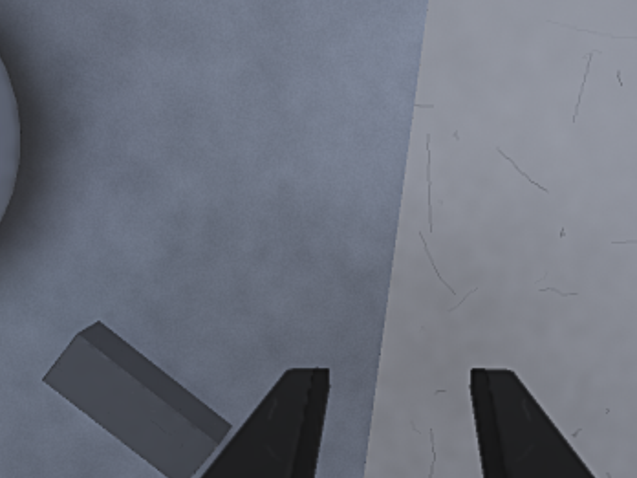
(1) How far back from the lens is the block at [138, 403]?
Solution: Around 27.8 centimetres
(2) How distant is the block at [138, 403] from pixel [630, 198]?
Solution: Around 21.1 centimetres
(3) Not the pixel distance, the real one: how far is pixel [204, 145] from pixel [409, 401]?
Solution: Around 13.4 centimetres
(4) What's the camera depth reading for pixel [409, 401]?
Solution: Around 27.4 centimetres
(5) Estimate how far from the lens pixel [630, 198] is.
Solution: Around 24.1 centimetres
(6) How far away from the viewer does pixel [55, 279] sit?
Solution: Around 29.5 centimetres
